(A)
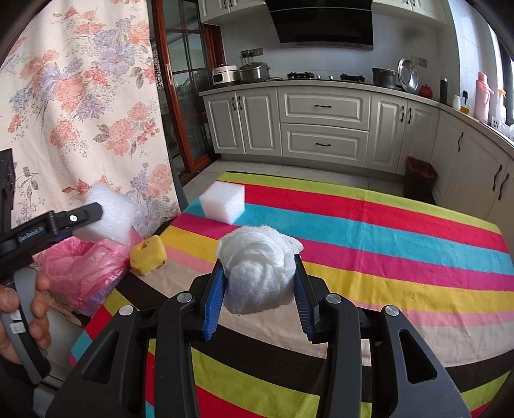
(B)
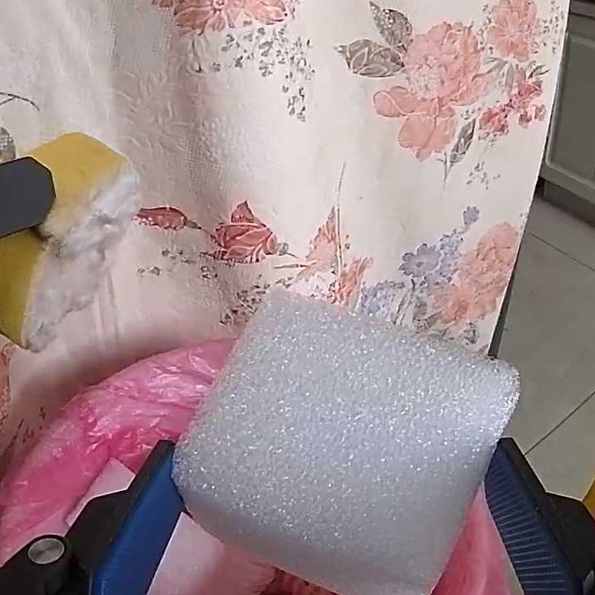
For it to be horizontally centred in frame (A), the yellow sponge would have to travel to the right.
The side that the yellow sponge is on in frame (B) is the left.
